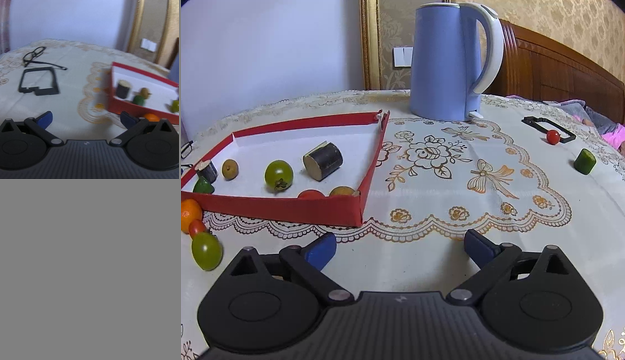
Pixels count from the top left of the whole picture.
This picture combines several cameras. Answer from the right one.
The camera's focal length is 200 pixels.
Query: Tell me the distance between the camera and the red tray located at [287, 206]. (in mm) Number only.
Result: 154
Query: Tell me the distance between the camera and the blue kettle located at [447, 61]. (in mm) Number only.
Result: 301
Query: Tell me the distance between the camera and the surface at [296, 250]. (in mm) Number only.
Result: 89
